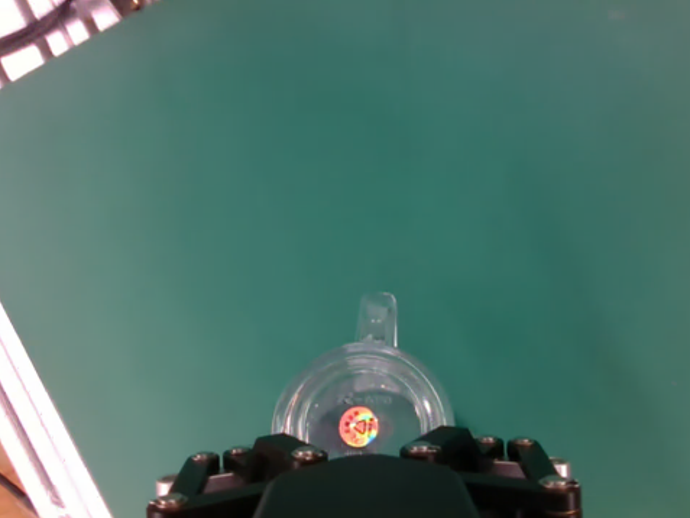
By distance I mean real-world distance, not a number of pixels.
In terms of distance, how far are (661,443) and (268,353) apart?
30.4 centimetres

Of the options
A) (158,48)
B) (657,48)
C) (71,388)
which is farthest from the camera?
(71,388)

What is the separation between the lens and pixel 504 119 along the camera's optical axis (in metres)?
0.469

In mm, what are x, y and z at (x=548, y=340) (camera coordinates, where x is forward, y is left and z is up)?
(483, -153, -61)

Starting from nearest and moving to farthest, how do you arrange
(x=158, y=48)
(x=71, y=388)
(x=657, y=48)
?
(x=657, y=48), (x=158, y=48), (x=71, y=388)

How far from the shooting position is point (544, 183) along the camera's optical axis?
47.1 cm

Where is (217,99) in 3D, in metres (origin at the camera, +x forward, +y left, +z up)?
(0.494, 0.095, 0.119)

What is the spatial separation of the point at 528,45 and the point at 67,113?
1.137ft

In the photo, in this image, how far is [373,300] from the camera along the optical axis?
1.624 ft

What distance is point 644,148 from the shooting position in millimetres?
460

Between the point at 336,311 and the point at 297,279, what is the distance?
0.039m

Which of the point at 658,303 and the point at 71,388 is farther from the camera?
the point at 71,388

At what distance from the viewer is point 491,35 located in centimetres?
46.5

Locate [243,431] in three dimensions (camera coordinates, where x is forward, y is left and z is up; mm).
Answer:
(517, 80, -136)

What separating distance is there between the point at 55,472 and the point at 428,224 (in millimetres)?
361

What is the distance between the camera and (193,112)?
0.497m

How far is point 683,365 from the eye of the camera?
1.549 ft

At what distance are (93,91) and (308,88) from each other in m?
0.164

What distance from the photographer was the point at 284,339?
50.6 cm

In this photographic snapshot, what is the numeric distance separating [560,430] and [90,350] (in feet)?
1.216

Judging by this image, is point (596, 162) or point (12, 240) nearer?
point (596, 162)

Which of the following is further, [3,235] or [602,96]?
[3,235]

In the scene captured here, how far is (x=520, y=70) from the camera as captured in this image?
46.5cm
